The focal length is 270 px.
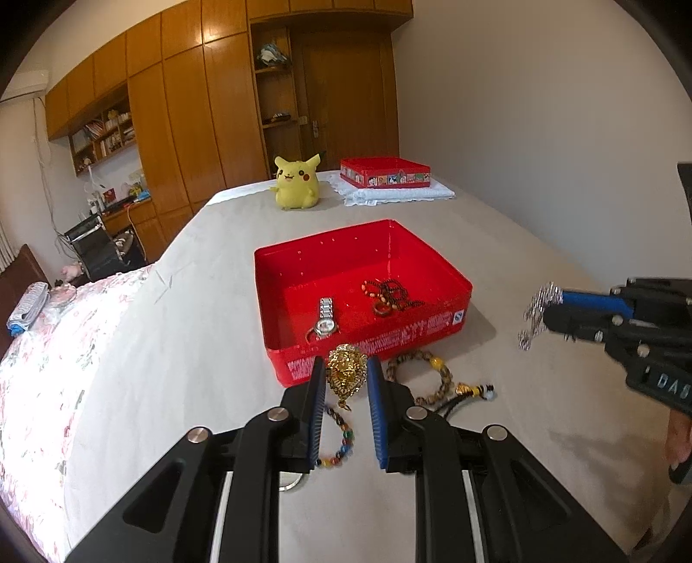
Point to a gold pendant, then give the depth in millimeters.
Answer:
(346,368), 121 millimeters

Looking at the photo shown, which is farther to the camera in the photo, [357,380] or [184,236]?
[184,236]

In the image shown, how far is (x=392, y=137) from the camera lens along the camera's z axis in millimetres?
2451

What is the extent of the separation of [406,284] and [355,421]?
23.7 centimetres

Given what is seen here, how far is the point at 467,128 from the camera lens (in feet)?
4.335

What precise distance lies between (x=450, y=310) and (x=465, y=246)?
0.878 ft

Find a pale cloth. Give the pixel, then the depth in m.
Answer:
(143, 347), 0.337 m

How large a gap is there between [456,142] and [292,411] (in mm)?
1944

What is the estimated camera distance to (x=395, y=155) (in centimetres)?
258.7

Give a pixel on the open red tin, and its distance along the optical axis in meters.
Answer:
(433, 264), 0.373 meters

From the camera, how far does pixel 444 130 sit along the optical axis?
1.582m

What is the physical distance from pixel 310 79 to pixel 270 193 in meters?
1.982

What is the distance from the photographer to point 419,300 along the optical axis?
38.0cm

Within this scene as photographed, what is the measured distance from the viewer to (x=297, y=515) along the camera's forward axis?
0.169 metres

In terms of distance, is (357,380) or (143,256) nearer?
(357,380)

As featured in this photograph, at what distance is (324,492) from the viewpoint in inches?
7.39

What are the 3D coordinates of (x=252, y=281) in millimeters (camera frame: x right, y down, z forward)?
(-166, -24, 454)

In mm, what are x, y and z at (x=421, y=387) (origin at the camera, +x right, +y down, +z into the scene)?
(82, 102, 269)

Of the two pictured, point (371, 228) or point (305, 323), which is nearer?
point (305, 323)

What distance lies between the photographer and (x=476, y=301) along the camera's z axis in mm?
367
